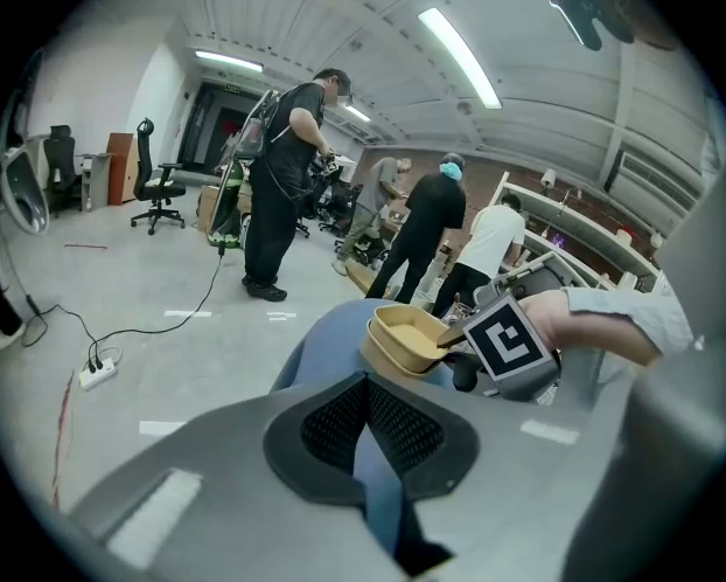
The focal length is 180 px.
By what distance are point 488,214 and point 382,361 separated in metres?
1.683

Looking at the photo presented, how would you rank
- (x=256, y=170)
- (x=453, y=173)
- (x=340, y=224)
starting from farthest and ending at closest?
1. (x=340, y=224)
2. (x=453, y=173)
3. (x=256, y=170)

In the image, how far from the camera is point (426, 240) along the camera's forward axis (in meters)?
1.267

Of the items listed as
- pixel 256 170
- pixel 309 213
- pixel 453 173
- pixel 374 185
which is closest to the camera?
pixel 256 170

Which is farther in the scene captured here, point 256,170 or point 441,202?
point 441,202

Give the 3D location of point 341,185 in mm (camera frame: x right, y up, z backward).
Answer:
(-486, 2368, -3597)

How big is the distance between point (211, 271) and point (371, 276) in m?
1.725

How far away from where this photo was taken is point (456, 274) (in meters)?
1.477

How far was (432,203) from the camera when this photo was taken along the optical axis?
3.812 feet

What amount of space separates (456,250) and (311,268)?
7.068 feet

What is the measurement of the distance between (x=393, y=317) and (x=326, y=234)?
11.099 feet

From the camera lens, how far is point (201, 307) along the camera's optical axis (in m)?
0.864

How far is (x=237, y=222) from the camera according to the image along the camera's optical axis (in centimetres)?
152.3

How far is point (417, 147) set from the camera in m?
3.056

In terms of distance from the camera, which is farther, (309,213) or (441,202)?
(309,213)

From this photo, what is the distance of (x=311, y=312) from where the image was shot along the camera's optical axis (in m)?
1.328

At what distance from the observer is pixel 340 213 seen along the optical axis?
353.5cm

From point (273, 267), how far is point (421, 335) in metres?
1.130

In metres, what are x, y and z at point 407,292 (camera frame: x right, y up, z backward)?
(0.379, -0.015, -1.462)

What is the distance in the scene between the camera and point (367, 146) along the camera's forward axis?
4.278 metres

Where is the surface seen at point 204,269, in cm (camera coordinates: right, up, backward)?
(-126.5, 17.1, -113.7)

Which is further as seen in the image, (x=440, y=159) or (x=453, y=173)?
(x=440, y=159)

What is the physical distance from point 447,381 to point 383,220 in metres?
2.620
